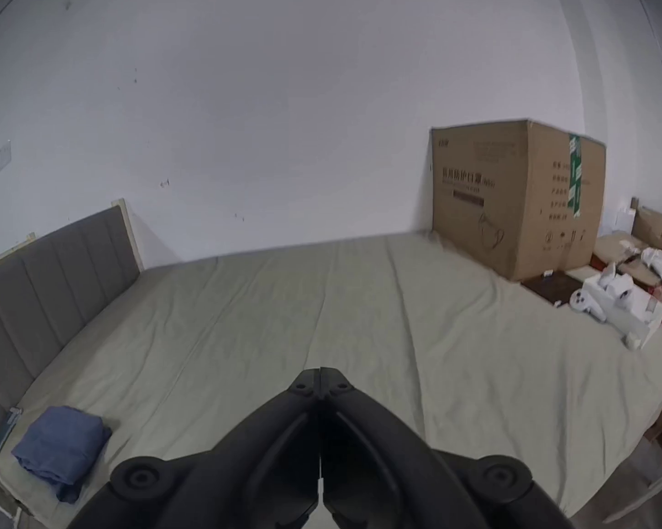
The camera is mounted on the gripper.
Question: Based on this photo, what's the distance between the spot at pixel 142,396 and the green bed sheet near 306,330 (inches)? No need to be exact.
Answer: Just about 16 in.

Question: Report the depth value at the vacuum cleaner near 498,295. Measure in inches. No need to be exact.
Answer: I'd need a view that shows the vacuum cleaner, and this one doesn't.

Question: is the spot at pixel 107,176 further away than 70 in from cam
Return a boolean.
Answer: False

